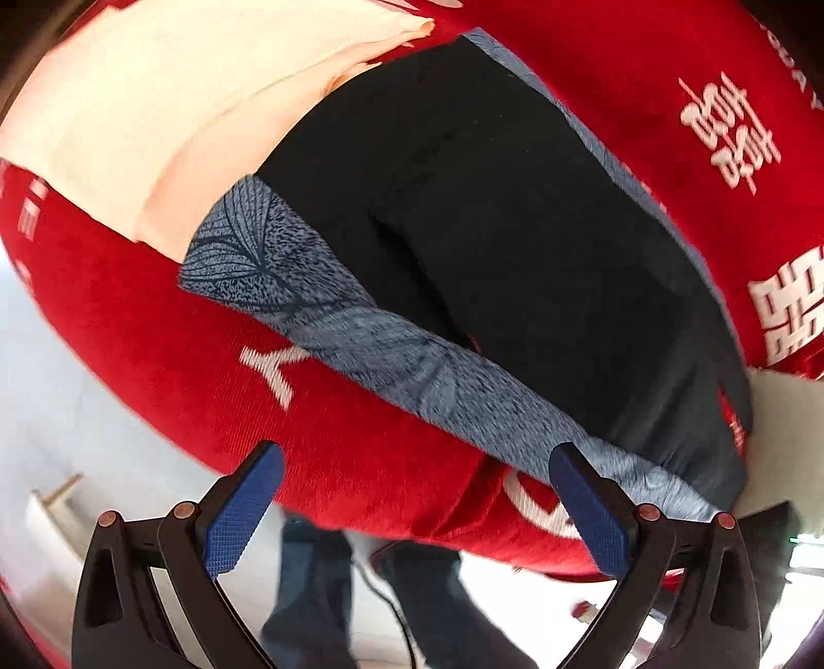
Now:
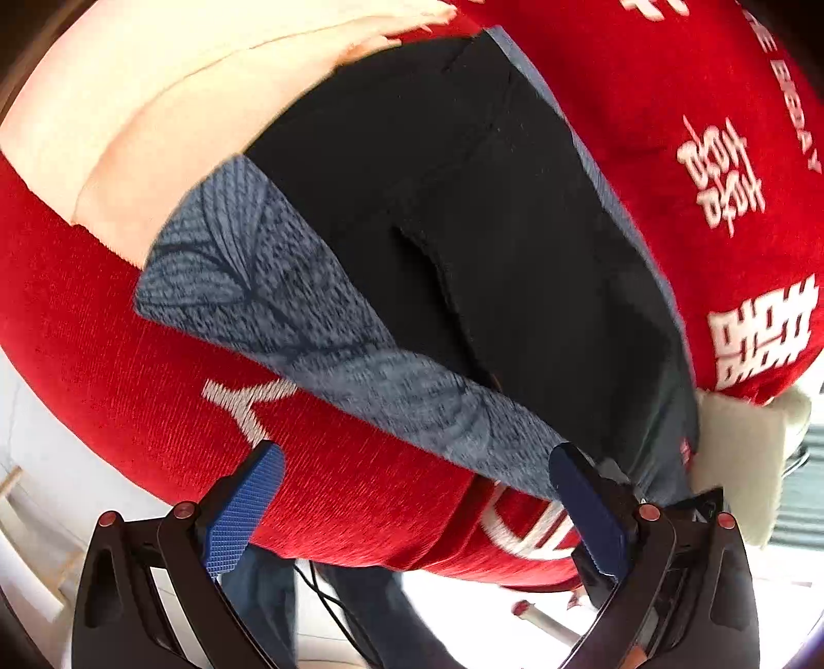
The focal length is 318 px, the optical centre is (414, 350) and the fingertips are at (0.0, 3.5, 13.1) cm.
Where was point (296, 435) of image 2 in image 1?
[315, 391]
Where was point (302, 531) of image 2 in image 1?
[327, 489]
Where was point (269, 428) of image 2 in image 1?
[292, 384]
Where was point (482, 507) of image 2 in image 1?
[501, 472]
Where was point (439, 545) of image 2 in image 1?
[459, 511]
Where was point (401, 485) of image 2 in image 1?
[412, 441]
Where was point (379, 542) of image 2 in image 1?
[399, 503]
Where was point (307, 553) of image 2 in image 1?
[336, 516]
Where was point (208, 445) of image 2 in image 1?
[245, 403]
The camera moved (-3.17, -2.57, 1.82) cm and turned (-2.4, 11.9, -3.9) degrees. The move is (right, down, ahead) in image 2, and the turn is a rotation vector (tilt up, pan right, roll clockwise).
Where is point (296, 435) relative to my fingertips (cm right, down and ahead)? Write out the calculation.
In image 1: (315, 391)
Lens distortion: small
With the camera's turn undone = (315, 391) rotated by (2.4, -11.9, 3.9) degrees = (235, 371)
Parallax in y = 371 - 435 = -64 px
Pixels from centre = 371 - 350 = 21 px
Depth = (focal length * move down - pixels from centre * move ahead) / parallax = (318 * (-2.57) - 21 * 1.82) / (-64) = (-817.26 - 38.22) / (-64) = -855.48 / (-64) = 13.4 cm
Right of the camera: about -5.3 cm
Down from the camera: about 3.9 cm
From the fingertips = (right, down, depth) - fingertips = (-5.3, 3.9, 13.4) - (0.0, 3.5, 13.1) = (-5.3, 0.4, 0.3) cm
Between the fingers? no
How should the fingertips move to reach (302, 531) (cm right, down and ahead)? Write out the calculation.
In image 1: (327, 489)
Lens distortion: too large to triangulate
Depth: about 13.5 cm
Right of the camera: about -5.6 cm
Down from the camera: about 9.2 cm
From the fingertips = (right, down, depth) - fingertips = (-5.6, 9.2, 13.5) - (0.0, 3.5, 13.1) = (-5.6, 5.7, 0.4) cm
Between the fingers? no
